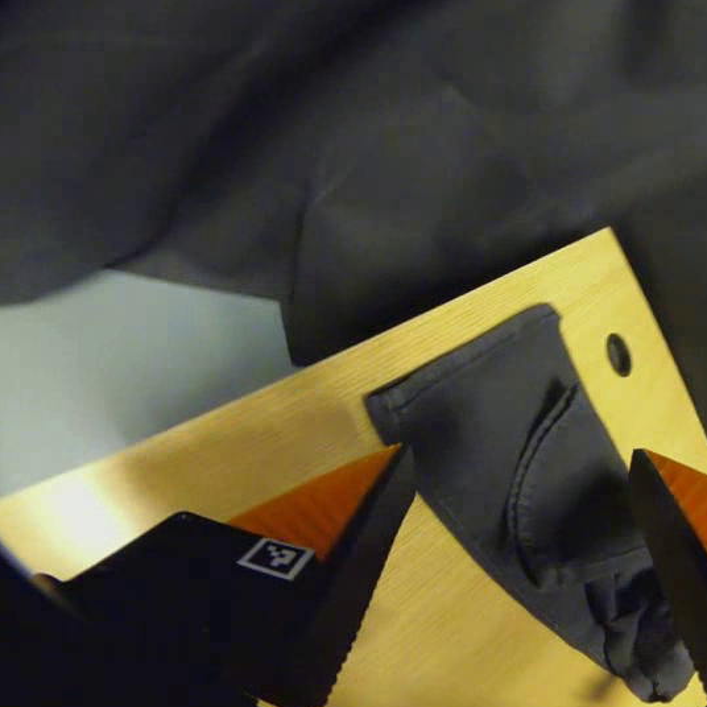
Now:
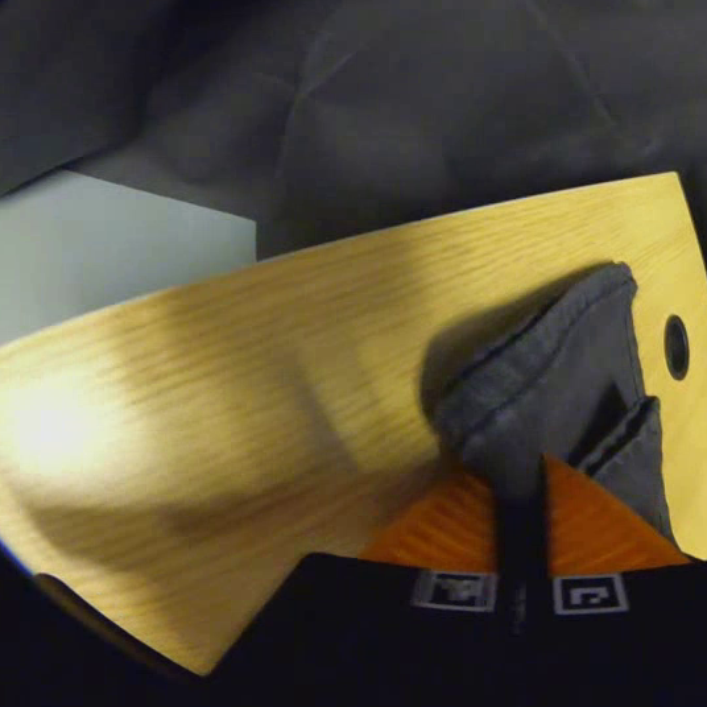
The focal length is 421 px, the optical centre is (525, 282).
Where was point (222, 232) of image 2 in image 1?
[249, 314]
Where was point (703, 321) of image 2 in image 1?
[645, 335]
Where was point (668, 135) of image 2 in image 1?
[598, 200]
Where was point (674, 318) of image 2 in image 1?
[614, 335]
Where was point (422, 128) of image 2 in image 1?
[412, 218]
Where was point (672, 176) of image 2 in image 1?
[606, 231]
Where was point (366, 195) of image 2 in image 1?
[375, 273]
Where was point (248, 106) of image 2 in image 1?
[268, 209]
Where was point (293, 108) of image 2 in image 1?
[306, 210]
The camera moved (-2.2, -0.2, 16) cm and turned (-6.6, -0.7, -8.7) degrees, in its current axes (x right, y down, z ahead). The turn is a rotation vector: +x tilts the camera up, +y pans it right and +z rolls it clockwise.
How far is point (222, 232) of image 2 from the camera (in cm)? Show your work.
Match in image 1: (249, 314)
Lens distortion: too large to triangulate
Estimated depth ≈ 64.9 cm
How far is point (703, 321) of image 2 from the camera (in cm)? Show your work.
Match in image 1: (645, 335)
Lens distortion: too large to triangulate
Estimated depth ≈ 42.3 cm
